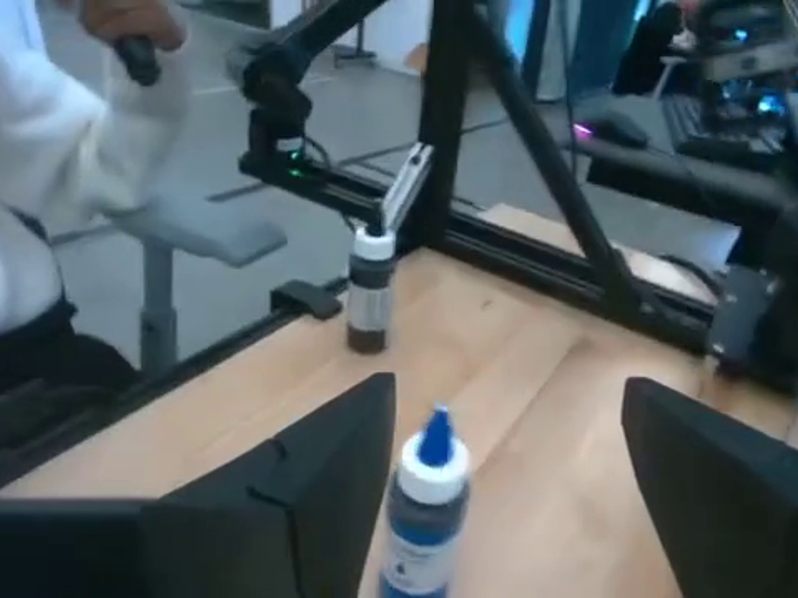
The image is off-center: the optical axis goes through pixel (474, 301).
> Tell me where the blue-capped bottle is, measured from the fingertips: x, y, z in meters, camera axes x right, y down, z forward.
(-0.025, 0.050, 0.101)
